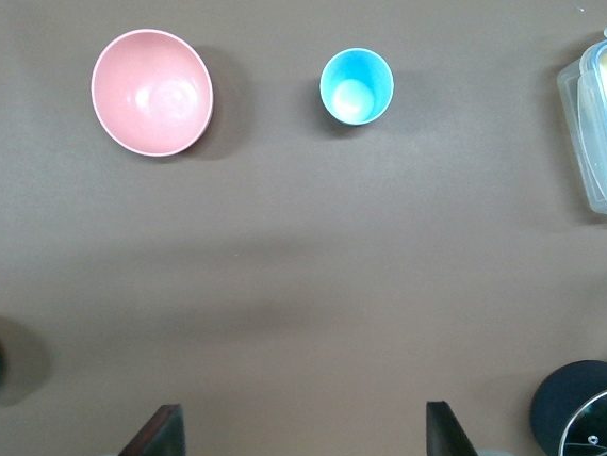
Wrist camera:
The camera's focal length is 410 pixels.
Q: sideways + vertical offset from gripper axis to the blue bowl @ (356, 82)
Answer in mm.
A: The alignment correction needed for the blue bowl @ (356, 82) in gripper coordinates is 41 millimetres right and 232 millimetres up.
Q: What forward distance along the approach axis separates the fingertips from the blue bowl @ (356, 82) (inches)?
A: The approach-axis offset between the TCP and the blue bowl @ (356, 82) is 14.4 inches.
